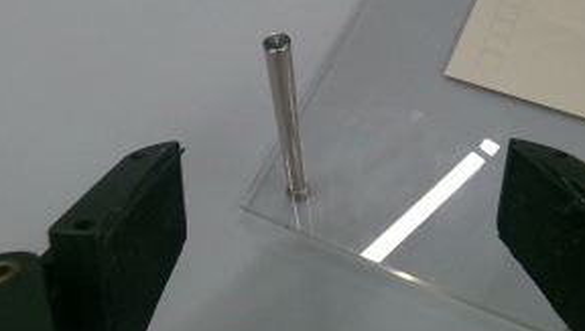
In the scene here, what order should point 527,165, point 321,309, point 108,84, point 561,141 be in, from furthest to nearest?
point 108,84 → point 561,141 → point 321,309 → point 527,165

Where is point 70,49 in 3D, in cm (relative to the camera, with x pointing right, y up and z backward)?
(-10.4, 5.4, -20.4)

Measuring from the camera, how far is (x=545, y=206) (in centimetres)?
8.3

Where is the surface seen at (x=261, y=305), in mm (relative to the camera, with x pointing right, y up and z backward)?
(-9, -42, -136)

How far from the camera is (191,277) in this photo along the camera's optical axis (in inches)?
5.59

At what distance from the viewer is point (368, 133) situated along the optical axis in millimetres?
164

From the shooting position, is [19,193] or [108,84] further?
[108,84]

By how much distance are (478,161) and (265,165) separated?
0.247 feet

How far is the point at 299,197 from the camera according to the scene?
0.153 meters

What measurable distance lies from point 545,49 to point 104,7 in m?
0.205

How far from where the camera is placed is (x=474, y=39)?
7.14 inches

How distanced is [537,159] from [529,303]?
0.206 feet

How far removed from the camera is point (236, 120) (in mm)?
172

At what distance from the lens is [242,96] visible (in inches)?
7.02

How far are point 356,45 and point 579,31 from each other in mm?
93

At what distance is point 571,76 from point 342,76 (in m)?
0.089

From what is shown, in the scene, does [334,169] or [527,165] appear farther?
[334,169]

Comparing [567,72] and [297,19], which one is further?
[297,19]

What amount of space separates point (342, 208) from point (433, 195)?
3.1cm

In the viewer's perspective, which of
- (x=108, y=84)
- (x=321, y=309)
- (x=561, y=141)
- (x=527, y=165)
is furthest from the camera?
(x=108, y=84)

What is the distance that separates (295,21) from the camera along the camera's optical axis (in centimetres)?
19.8

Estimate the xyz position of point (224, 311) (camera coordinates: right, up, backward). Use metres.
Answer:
(-0.021, -0.044, -0.136)

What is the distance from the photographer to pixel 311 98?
0.175 metres
